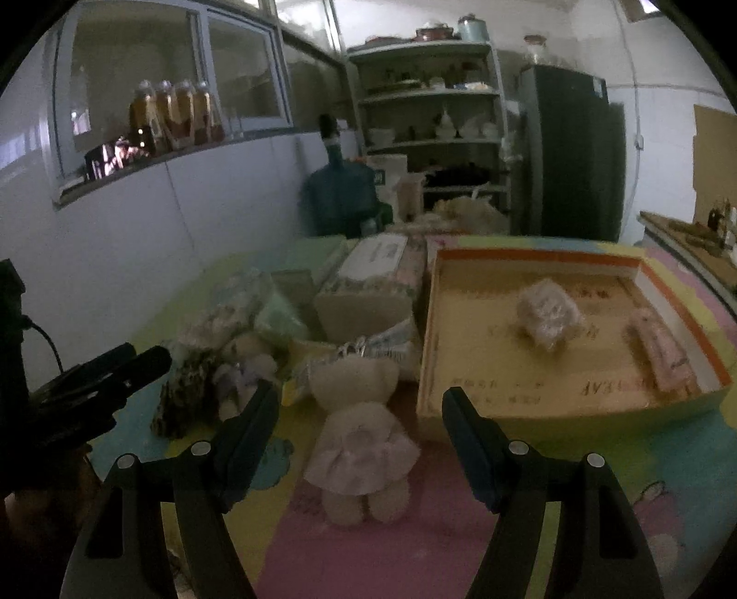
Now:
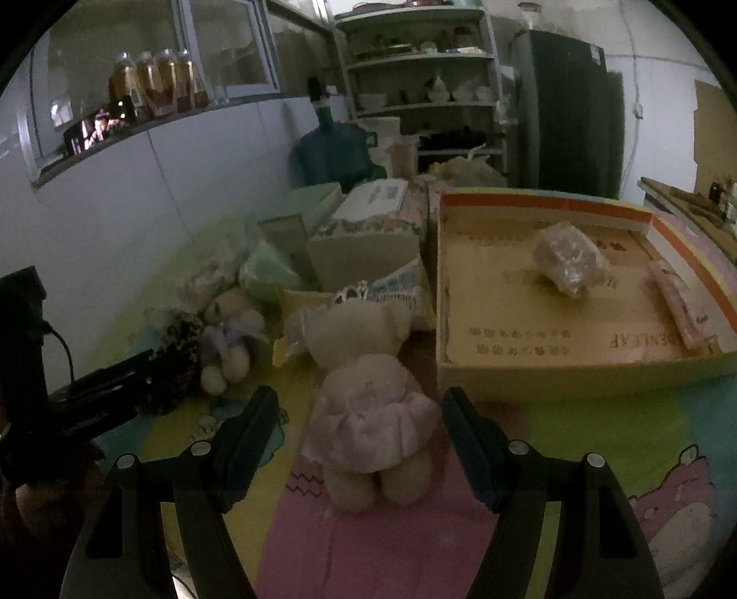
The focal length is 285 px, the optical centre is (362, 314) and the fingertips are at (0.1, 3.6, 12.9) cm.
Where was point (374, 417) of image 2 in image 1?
[364, 453]
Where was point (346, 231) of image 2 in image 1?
[348, 290]
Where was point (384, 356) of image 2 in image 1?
[375, 404]
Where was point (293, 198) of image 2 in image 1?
[302, 248]
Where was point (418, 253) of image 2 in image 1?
[410, 313]
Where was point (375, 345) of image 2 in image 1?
[368, 394]
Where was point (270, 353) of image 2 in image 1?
[279, 392]
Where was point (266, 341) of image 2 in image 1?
[277, 384]
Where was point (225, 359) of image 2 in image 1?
[241, 395]
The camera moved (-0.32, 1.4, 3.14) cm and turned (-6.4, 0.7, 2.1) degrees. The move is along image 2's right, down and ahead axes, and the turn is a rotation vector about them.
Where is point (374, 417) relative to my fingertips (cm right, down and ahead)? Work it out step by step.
In image 1: (364, 453)
Lens distortion: small
Corrected for the turn = (364, 453) rotated by (6.4, -0.7, -2.1) degrees = (365, 415)
Parallax in x = 365 - 374 = -9 px, too small to triangulate
Estimated depth ≈ 11.4 cm
Right of the camera ≈ 0.5 cm
Down from the camera ≈ 4.3 cm
Offset = (right, down, depth) - fingertips = (0.5, 4.3, 11.4) - (0.1, 3.6, 12.9) = (0.4, 0.7, -1.5) cm
Between the fingers? yes
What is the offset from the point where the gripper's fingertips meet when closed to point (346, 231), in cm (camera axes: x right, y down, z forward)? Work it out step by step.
In image 1: (348, 290)
Lens distortion: too large to triangulate
Estimated depth ≈ 19.5 cm
Right of the camera ≈ -1.1 cm
Down from the camera ≈ -5.9 cm
Offset = (right, down, depth) - fingertips = (-1.1, -5.9, 19.5) - (0.1, 3.6, 12.9) = (-1.2, -9.5, 6.6) cm
Between the fingers? no
